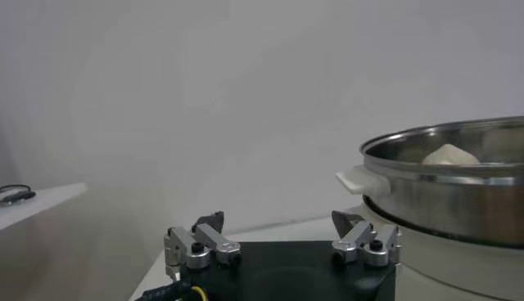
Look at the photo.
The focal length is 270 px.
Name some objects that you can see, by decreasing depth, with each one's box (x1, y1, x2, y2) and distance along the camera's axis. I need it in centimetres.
1. black cable: [0, 184, 36, 206], 50.6 cm
2. white electric cooker base: [349, 204, 524, 301], 27.9 cm
3. stainless steel steamer pot: [337, 117, 524, 248], 22.8 cm

